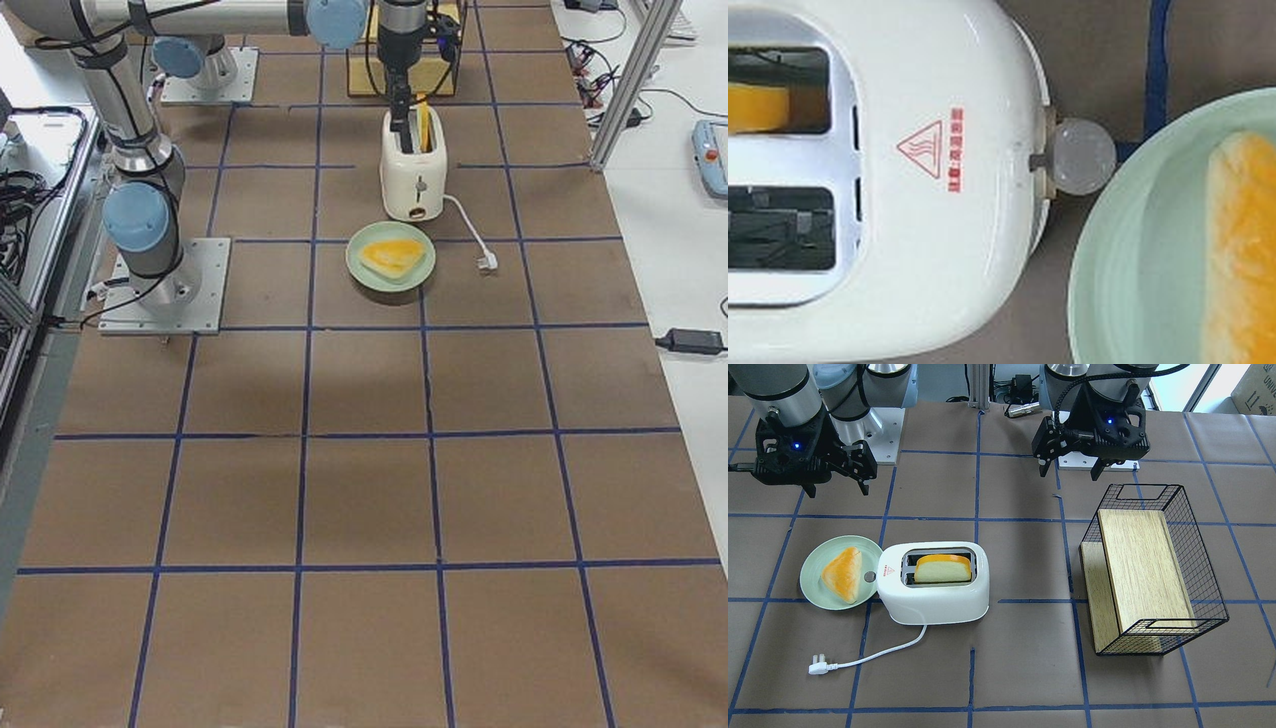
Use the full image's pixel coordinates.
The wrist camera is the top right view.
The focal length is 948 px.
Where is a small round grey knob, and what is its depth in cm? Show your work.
Position in the image: (1081, 159)
Edges: (1082, 121), (1082, 196)
Size in the image = 196 - 121 = 75 px
Actual size ≈ 2.4 cm
Depth = focal length × actual size / size in the image = 948 × 2.4 / 75 = 30.3 cm
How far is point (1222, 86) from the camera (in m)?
0.435
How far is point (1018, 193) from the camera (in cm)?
29.0
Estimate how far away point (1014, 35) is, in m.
0.290
